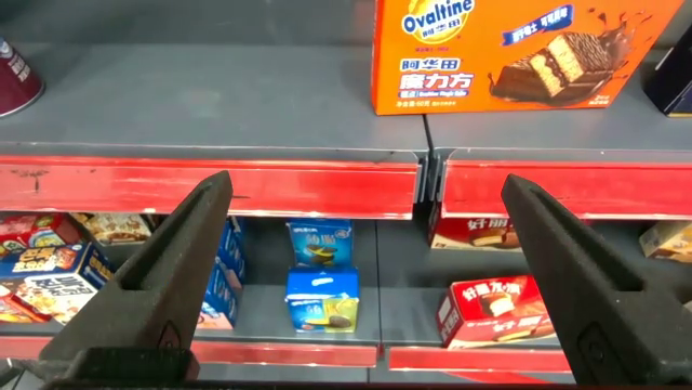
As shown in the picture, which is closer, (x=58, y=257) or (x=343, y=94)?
(x=343, y=94)

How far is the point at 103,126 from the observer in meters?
0.25

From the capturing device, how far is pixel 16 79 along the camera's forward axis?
0.848ft

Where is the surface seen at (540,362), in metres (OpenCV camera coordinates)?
(0.284, 0.244, 0.508)

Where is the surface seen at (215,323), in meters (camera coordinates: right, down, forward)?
(-0.196, 0.197, 0.536)

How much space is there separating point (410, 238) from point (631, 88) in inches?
15.73

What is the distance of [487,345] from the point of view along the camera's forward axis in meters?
0.50

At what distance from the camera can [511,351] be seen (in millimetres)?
502

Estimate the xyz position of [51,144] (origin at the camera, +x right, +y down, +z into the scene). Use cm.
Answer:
(-20.2, -3.4, 24.1)

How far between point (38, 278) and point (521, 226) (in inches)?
23.69

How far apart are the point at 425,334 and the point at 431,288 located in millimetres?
74

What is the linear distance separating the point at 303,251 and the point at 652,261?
1.788ft

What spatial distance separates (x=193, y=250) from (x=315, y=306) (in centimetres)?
42.2

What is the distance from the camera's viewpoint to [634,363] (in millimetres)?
67

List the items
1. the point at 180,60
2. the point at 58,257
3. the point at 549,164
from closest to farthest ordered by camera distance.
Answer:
the point at 549,164 < the point at 180,60 < the point at 58,257

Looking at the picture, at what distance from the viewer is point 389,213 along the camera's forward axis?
0.25 metres

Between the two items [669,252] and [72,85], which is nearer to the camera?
[72,85]

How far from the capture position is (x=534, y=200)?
0.344 ft

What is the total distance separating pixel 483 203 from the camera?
0.25 m

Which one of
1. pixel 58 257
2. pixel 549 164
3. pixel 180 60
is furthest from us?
pixel 58 257

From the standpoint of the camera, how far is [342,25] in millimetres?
344

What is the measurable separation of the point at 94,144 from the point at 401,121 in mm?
214

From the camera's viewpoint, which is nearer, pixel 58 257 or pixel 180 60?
pixel 180 60
